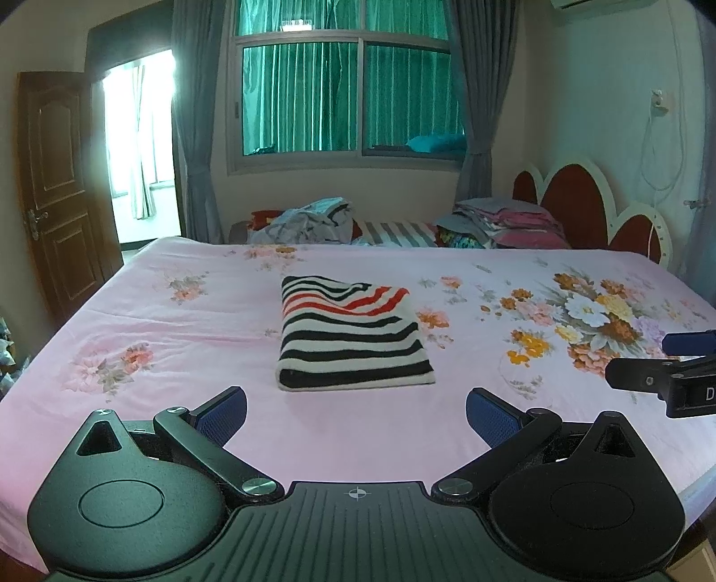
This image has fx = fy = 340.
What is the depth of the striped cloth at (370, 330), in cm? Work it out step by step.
True size ≈ 20.0 cm
Opposite edges: (282, 334), (419, 329)
Size in pixels = √((419 − 282)² + (334 − 329)²) = 137 px
Depth = focal length × true size ÷ size in pixels = 340 × 20.0 ÷ 137 = 49.6 cm
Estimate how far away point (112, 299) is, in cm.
58.1
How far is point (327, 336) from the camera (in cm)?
47.3
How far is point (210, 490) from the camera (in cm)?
5.9
